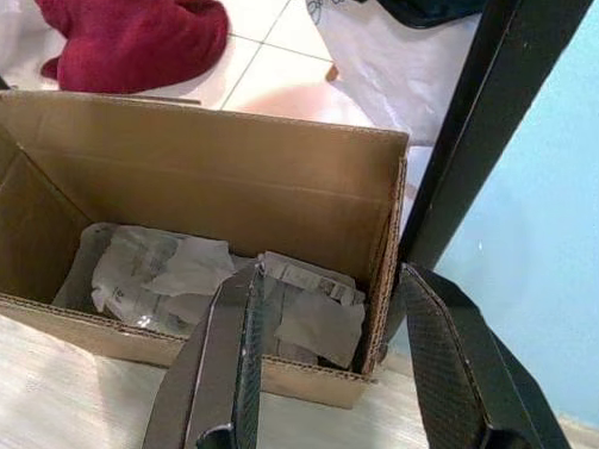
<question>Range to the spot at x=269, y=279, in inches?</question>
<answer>26.2 inches.</answer>
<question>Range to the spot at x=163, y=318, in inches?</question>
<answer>22.8 inches.</answer>
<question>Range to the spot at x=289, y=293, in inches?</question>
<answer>26.0 inches.</answer>
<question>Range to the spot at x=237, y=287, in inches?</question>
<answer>3.9 inches.</answer>
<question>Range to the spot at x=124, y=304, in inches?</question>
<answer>22.5 inches.</answer>
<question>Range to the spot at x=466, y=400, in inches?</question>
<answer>3.0 inches.</answer>
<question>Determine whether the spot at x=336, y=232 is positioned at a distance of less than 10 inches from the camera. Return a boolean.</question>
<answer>False</answer>
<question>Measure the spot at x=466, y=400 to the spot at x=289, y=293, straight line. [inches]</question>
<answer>Around 23.2 inches.</answer>
